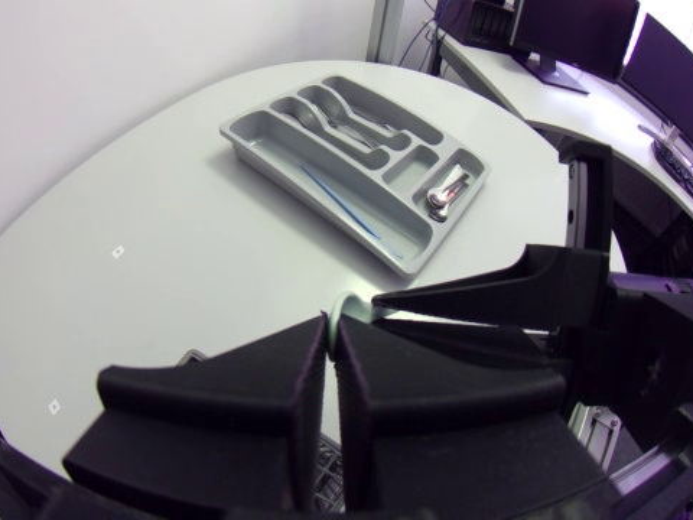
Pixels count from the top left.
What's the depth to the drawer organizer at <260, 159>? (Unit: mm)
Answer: 419 mm
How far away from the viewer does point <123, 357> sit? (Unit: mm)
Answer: 302 mm
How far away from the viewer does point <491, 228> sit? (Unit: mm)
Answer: 469 mm
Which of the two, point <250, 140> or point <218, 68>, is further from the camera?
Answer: Point <218, 68>
